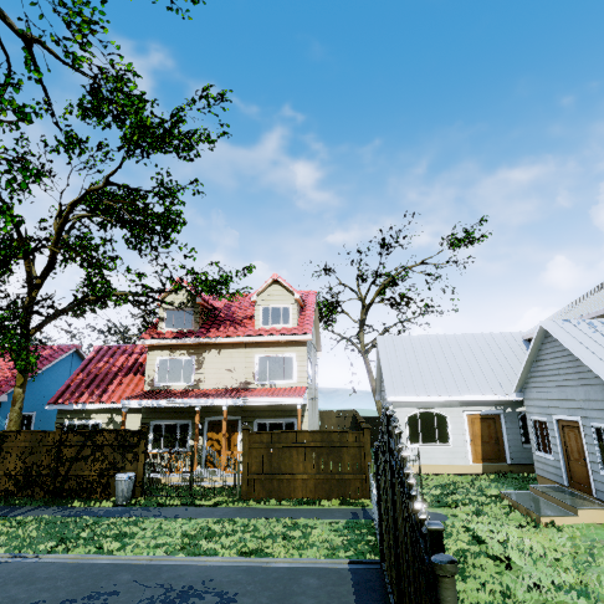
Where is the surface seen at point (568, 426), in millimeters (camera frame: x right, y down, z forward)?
(8768, 4097, 13219)

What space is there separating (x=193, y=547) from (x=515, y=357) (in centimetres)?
1691

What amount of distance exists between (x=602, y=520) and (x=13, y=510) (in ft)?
60.2

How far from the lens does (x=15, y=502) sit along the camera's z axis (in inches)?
587

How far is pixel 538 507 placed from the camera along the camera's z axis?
12.0 metres

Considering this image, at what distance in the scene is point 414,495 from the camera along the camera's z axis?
4.30m

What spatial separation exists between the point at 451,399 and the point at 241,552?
1162 cm

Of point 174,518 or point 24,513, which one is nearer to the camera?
point 174,518

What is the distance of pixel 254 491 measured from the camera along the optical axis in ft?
47.6

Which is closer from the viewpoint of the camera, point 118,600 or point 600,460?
point 118,600

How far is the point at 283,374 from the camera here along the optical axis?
1924 cm

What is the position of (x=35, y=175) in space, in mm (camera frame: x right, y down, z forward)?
(-7142, -3383, 10567)

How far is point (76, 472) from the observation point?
15224 mm

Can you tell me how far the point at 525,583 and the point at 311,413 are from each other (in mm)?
13308

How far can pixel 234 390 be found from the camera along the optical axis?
61.0 feet

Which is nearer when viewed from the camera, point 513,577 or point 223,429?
point 513,577

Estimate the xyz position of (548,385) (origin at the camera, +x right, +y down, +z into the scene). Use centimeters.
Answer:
(876, 297, 1420)

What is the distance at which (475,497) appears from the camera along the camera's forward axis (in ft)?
46.0

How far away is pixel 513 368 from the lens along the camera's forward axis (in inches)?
759

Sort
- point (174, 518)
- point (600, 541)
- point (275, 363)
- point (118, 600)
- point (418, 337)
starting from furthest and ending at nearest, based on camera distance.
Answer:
point (418, 337)
point (275, 363)
point (174, 518)
point (600, 541)
point (118, 600)

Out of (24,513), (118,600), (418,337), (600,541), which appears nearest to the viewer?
(118,600)

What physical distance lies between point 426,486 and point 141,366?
52.1 ft

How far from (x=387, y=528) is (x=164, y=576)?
4.99 meters
